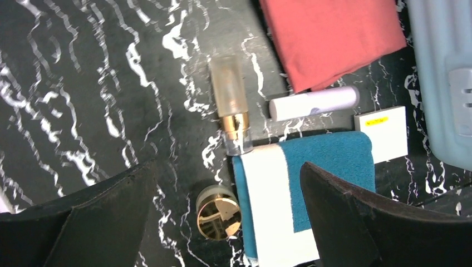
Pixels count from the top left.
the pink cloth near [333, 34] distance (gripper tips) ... 254 mm.
